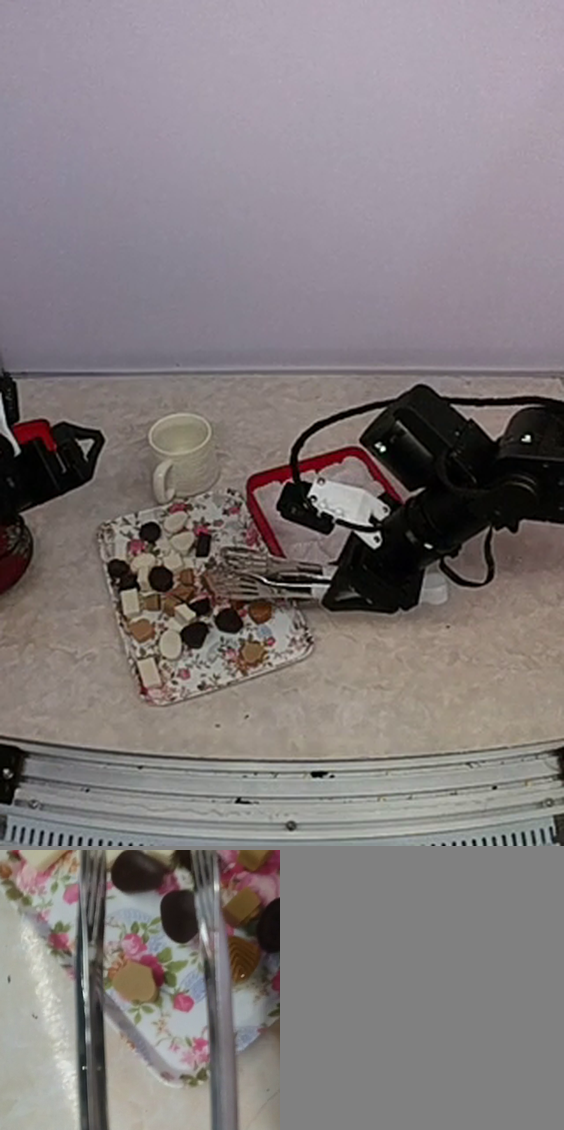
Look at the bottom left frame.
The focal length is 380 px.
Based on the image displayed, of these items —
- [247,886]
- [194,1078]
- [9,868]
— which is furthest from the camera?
[9,868]

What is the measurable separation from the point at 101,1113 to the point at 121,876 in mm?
184

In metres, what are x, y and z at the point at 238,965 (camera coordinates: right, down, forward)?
(0.058, -0.015, 0.220)

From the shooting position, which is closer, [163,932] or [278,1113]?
[278,1113]

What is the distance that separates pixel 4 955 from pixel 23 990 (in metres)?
0.03

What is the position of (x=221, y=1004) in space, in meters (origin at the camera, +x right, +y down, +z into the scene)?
(0.019, 0.003, 0.087)

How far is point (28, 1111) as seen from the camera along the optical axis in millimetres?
246

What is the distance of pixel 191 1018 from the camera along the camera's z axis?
238mm

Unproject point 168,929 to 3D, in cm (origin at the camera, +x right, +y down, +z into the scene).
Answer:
(1.7, -3.7, 22.9)

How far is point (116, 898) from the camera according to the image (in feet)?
0.85

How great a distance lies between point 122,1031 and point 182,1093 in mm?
55

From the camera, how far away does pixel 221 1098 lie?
0.266 ft

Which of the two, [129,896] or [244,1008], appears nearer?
[244,1008]

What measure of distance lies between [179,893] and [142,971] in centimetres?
5.3

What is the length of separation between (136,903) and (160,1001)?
6.9cm

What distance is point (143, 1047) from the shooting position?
0.23 metres

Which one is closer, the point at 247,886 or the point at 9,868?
the point at 247,886

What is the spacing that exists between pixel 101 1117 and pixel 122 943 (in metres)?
0.18

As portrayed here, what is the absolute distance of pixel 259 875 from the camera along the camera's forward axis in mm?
246

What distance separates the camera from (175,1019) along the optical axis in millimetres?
239

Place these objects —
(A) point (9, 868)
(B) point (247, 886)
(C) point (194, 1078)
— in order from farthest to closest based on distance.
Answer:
(A) point (9, 868)
(B) point (247, 886)
(C) point (194, 1078)

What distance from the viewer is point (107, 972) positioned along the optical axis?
25.1 centimetres

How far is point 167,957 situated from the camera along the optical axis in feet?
0.81
